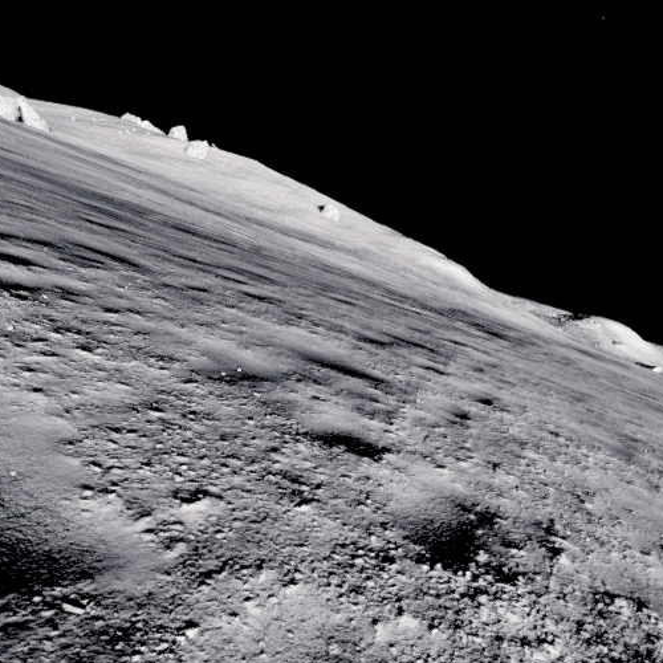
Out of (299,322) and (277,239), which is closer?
(299,322)

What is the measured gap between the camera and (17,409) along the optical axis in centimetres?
213

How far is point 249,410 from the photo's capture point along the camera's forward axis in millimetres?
3077

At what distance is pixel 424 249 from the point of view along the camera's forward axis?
7932cm

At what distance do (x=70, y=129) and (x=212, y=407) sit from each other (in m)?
73.4

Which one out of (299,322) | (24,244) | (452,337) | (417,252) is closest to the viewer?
(24,244)

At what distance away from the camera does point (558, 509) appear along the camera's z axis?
3354 millimetres

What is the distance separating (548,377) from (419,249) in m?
69.2

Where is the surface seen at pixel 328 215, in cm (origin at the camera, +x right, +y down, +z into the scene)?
(-58, -1940, 7351)

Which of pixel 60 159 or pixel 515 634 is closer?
pixel 515 634

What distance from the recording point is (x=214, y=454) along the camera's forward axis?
237 centimetres

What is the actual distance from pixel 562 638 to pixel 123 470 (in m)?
2.24

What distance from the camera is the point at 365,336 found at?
767 cm

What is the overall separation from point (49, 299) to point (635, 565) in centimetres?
512

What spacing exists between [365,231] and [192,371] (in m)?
76.8

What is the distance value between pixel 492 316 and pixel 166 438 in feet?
148

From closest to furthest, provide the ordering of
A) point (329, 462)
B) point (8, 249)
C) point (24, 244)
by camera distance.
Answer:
1. point (329, 462)
2. point (8, 249)
3. point (24, 244)

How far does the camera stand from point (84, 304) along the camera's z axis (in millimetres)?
3973

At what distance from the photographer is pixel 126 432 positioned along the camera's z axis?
227cm

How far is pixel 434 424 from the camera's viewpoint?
4277 millimetres

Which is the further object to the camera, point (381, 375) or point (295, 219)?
point (295, 219)

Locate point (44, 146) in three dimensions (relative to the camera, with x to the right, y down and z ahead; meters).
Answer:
(-20.57, -13.12, 31.34)

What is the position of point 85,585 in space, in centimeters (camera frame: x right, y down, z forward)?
(-82, 85, 135)
